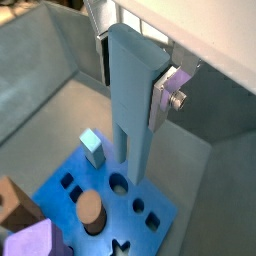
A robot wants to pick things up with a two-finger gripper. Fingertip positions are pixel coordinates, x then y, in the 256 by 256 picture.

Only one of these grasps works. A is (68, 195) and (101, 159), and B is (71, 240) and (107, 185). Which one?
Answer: B

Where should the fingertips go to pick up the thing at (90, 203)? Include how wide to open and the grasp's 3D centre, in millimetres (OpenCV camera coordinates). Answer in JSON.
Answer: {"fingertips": [[77, 230], [107, 198]], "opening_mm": 62, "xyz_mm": [-55, 112, 268]}

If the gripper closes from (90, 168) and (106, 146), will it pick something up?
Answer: Yes

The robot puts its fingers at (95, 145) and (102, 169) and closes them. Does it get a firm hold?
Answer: No

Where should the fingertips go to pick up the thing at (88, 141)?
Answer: [[80, 144], [107, 159]]

